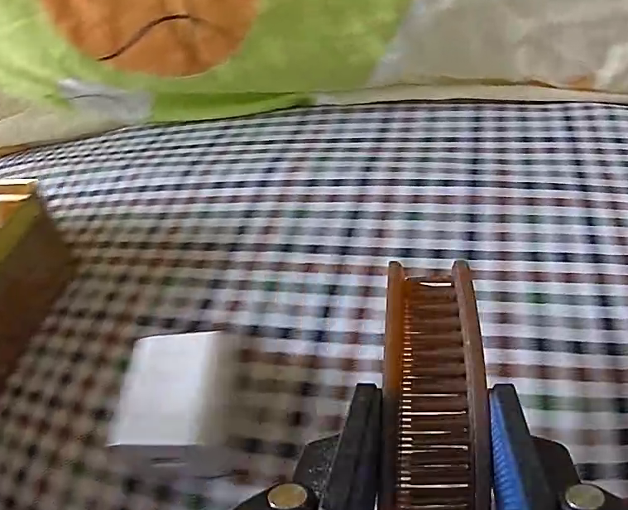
Is it the spot at pixel (204, 305) or the spot at pixel (460, 134) that's farther from the camera? Answer in a sentence.
The spot at pixel (460, 134), it's more distant.
How much distance separates the camera from the spot at pixel (64, 359)? Answer in a sentence.
I'd estimate 210 mm.
Range to the spot at pixel (165, 479)? Answer in a sentence.
The spot at pixel (165, 479) sits about 159 mm away.
